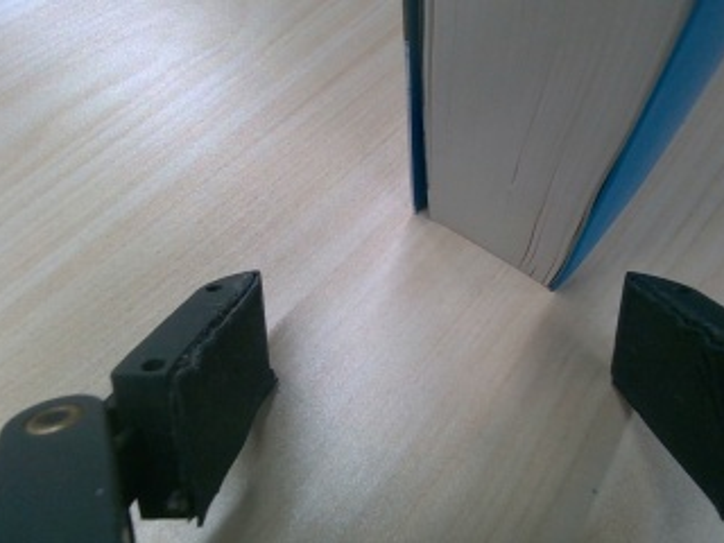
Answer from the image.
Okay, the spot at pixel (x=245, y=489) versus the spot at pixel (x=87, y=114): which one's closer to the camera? The spot at pixel (x=245, y=489)
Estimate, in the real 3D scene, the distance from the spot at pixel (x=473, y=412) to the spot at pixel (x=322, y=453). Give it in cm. 3.2 cm
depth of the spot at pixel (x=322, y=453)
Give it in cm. 10.0 cm
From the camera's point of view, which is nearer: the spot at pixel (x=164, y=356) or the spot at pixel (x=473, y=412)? The spot at pixel (x=164, y=356)
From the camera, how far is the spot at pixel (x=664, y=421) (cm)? 7.6 cm
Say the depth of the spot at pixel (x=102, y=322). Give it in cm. 11.6 cm
